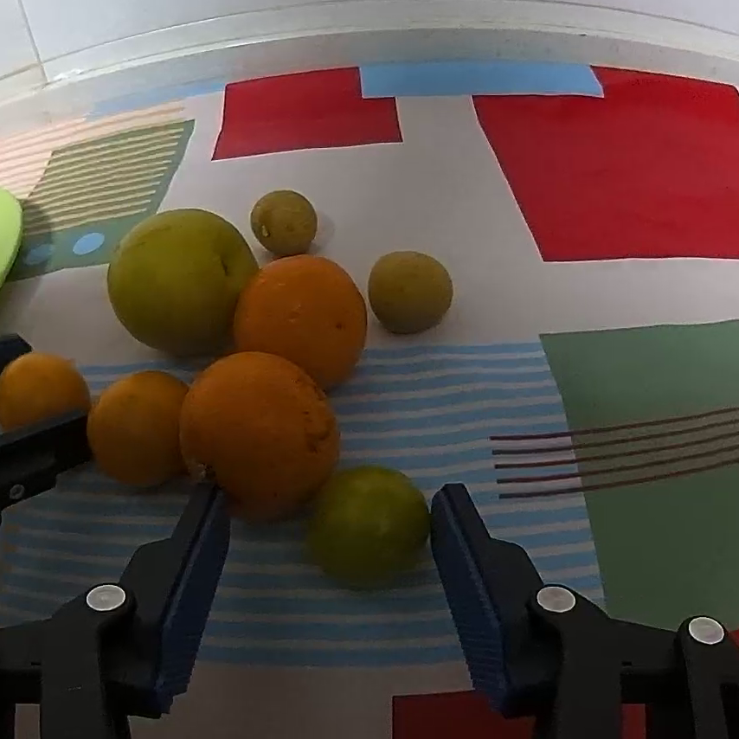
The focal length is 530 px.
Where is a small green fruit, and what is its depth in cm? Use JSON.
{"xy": [280, 220], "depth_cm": 20.1}
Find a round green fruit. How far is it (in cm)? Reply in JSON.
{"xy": [180, 271], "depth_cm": 15.4}
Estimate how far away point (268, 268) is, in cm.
15.7
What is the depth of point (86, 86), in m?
0.32
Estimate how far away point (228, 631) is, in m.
0.12
